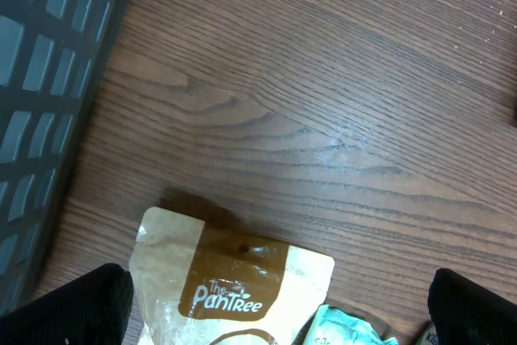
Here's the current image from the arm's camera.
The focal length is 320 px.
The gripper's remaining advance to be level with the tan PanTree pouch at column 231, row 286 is 0.10 metres.
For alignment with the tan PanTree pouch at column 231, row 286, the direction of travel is left.
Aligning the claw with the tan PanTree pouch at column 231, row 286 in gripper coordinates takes 0.03 metres left and 0.10 metres down.
